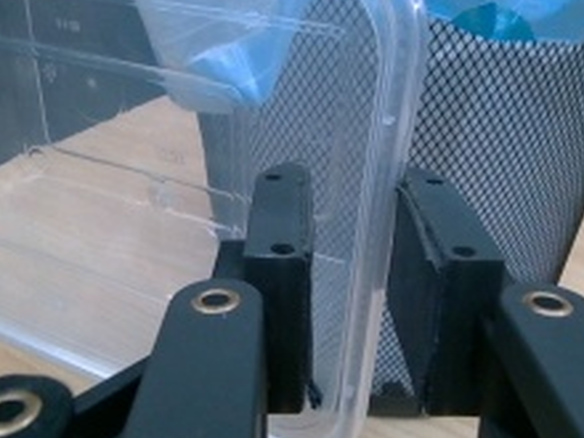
Give the depth of pixel (35,6) relative to the camera.
1) 9.5 inches
2) 6.2 inches
2
pixel (370,288) further than 2.5 inches from cam
1) Yes
2) No
1
I wonder if pixel (309,80) is further away from the camera than pixel (444,213).
1) No
2) Yes
2
